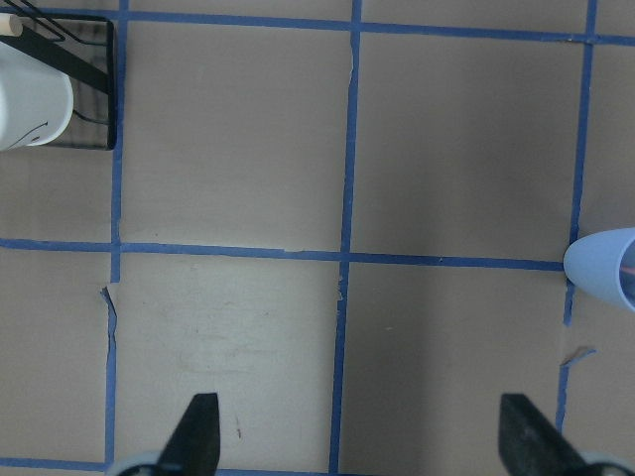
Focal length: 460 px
- how much further does the gripper need to advance to be level with the cup near (600, 260)
Measure in centimeters.
- 24.7 cm.
- In the wrist view, how should the gripper be shifted to sit in line with the cup near (600, 260) (centimeters)?
- Right 23.2 cm, then up 1.2 cm.
